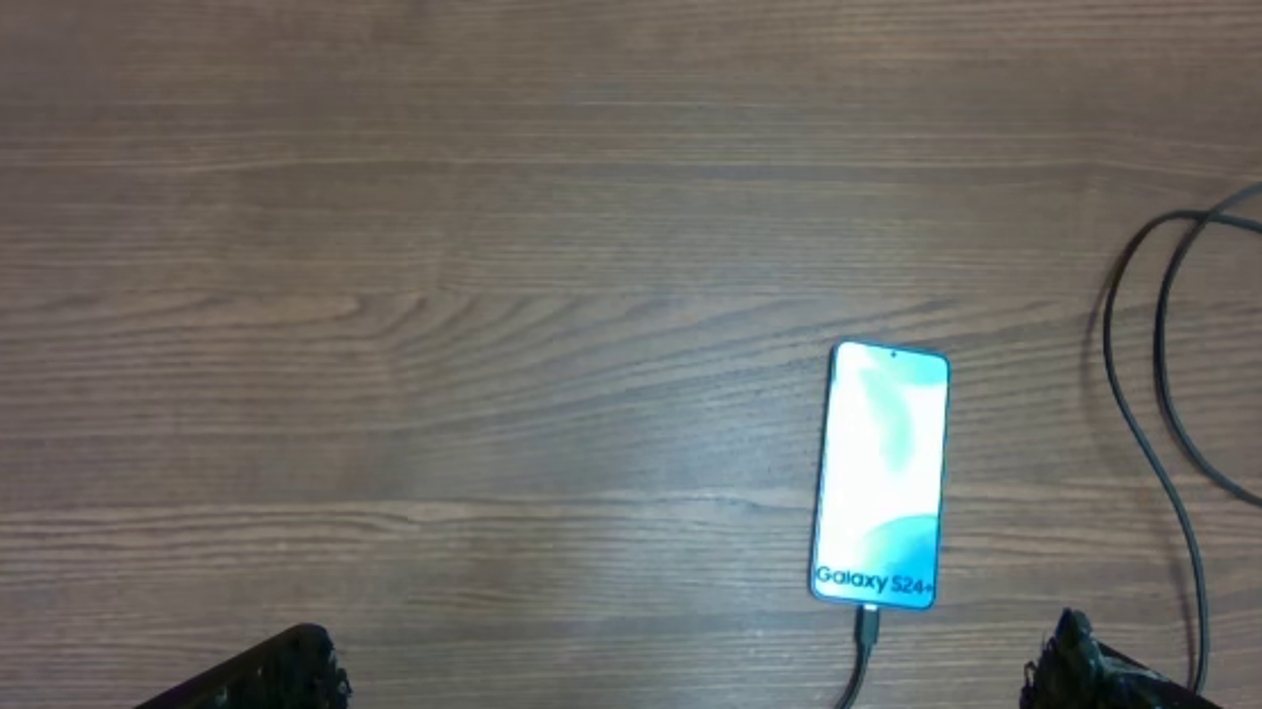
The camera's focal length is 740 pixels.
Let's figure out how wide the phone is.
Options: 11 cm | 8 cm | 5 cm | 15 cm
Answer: 8 cm
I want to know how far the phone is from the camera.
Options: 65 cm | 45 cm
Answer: 45 cm
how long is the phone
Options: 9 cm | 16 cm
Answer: 16 cm
